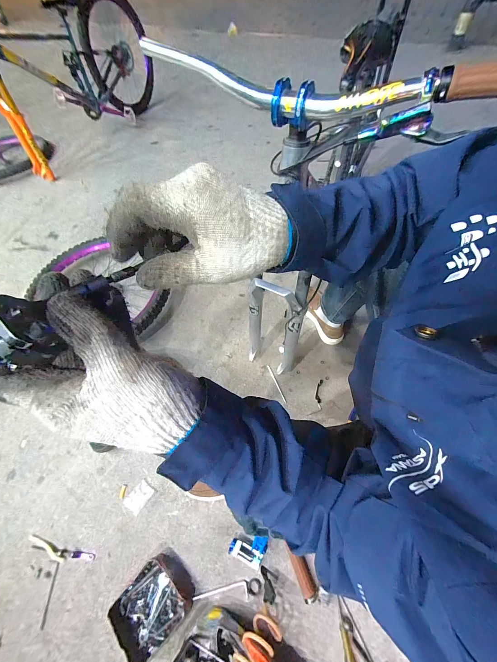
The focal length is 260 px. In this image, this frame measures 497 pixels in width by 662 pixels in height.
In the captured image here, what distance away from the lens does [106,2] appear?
170.2 centimetres

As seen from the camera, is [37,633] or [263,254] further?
[37,633]

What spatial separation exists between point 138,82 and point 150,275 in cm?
278.6

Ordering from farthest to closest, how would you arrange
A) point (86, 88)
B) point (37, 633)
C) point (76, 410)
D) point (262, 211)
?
1. point (86, 88)
2. point (37, 633)
3. point (262, 211)
4. point (76, 410)

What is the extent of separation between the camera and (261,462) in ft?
0.724

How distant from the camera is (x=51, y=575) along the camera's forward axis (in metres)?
0.698

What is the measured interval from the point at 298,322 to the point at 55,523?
0.920 meters

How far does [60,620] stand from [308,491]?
884 millimetres

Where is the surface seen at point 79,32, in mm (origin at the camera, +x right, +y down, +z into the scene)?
(-1023, -1810, 1656)

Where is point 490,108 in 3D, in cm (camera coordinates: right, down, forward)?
(29.4, -26.9, 31.1)

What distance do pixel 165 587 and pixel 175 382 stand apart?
79.5 cm

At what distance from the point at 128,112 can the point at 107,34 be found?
0.395 metres

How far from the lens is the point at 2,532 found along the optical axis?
75.9cm

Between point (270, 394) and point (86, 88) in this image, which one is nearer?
point (270, 394)

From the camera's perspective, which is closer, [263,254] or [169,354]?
[263,254]

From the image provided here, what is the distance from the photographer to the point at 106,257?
4.429ft

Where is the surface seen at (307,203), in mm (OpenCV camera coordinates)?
(54, -113, 234)

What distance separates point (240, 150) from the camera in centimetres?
174.8

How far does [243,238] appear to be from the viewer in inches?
8.25

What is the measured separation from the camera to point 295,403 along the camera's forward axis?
0.899m

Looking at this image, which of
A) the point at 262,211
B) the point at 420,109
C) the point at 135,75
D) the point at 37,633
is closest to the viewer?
the point at 262,211

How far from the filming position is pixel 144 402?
0.178 m

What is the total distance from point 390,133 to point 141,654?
116.0 cm
